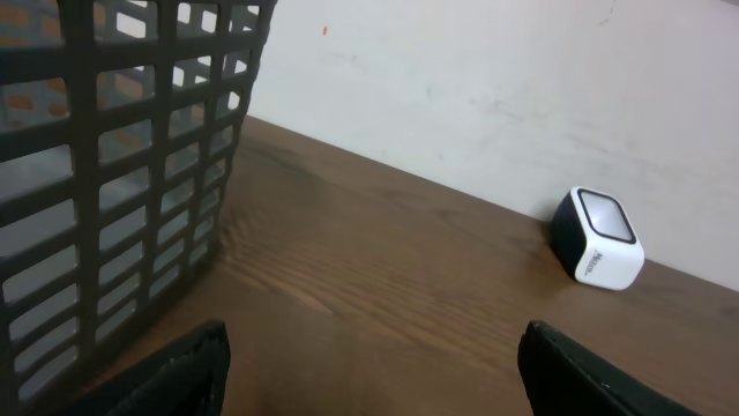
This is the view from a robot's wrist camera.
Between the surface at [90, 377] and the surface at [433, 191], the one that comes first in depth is the surface at [90, 377].
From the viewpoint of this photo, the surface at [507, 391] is 12.2 in away.
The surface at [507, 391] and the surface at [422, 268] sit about 5.8 in from each other.
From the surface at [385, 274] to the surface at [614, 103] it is 16.5 in.
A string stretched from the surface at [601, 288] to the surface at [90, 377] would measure 21.5 in.
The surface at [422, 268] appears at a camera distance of 16.3 in.
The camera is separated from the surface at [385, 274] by 15.3 in.
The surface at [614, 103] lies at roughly 20.7 in from the camera.
